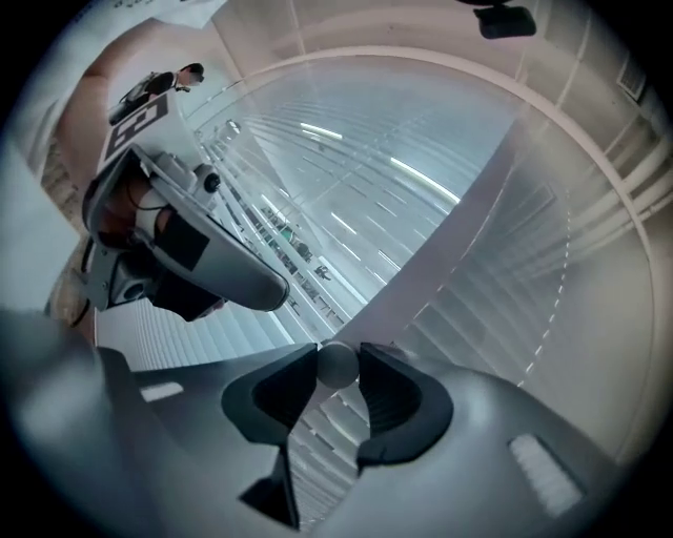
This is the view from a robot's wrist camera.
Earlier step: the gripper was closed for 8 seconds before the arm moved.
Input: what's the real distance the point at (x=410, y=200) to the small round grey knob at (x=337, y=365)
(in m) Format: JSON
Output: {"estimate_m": 0.200}
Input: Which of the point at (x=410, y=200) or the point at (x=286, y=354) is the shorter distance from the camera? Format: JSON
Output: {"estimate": "point at (x=286, y=354)"}
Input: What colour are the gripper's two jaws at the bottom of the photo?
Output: The two jaws are black.
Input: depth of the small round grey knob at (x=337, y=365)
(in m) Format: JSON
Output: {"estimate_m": 0.103}
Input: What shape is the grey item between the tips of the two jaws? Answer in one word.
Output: Round
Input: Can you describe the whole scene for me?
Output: This is a wide, round fisheye view past a pair of gripper jaws towards a large, shiny surface with streaks of light on it. On the left is a pale device with dark parts and a black-and-white square marker. A person with dark hair can be seen near the top left.
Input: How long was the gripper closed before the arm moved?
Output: It was closed for 8 seconds.
